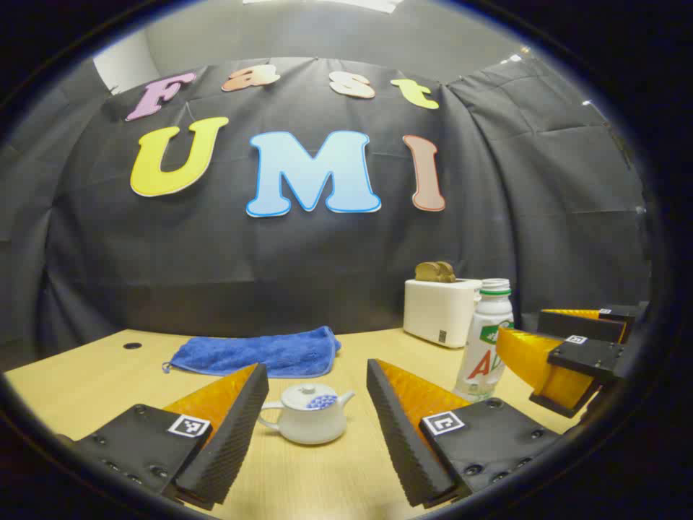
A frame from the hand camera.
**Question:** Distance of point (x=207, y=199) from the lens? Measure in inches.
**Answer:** 21.8 inches

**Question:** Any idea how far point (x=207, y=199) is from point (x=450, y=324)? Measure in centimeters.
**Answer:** 73.5 centimeters

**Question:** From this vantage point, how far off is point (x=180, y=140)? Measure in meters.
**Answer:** 0.509 meters

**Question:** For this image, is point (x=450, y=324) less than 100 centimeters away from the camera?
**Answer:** Yes

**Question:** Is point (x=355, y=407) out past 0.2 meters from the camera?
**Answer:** Yes

